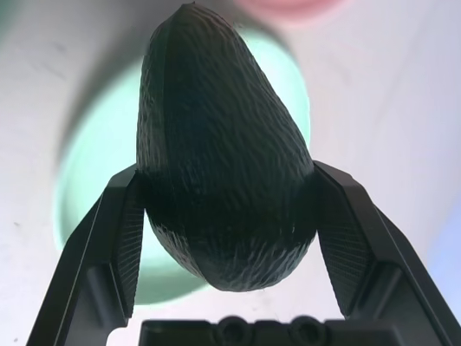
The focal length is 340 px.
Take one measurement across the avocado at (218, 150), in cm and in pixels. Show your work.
Actual size ≈ 5.0 cm
Edges: (142, 196), (286, 110)
Size in pixels = √((286 − 142)² + (196 − 110)²) = 168 px
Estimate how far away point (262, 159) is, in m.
0.088
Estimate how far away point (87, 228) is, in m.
0.085
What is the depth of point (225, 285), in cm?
10.0
